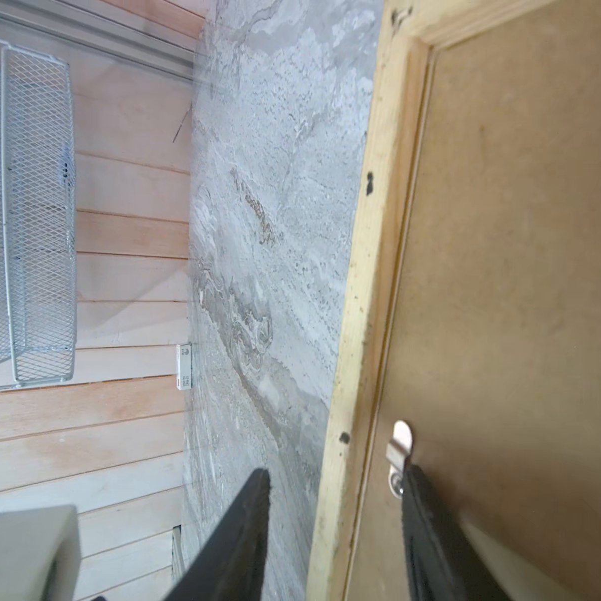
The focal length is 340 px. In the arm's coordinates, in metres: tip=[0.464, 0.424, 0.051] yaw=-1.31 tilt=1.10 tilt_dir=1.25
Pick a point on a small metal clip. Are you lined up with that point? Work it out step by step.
Small metal clip: at (397, 447)
Where the gripper would land if lowered vertically: (391, 467)
Gap right in the picture ≈ 0.003 m
Gap up in the picture ≈ 0.007 m
Picture right, in the arm's axes = (cos(yaw), sin(yaw)) = (cos(-1.31), sin(-1.31)) = (0.258, -0.966)
Picture up, in the arm's axes = (-sin(yaw), cos(yaw)) = (0.966, 0.258)
Move = gap right × picture right + gap up × picture up = 0.003 × (0.258, -0.966) + 0.007 × (0.966, 0.258) = (0.008, -0.001) m
Target = tip + move = (0.464, 0.424) + (0.008, -0.001) = (0.472, 0.423) m
Distance to move = √(0.008² + (-0.001)²) = 0.008 m
Lined up (within 0.02 m)? 0.008 < 0.02, so yes
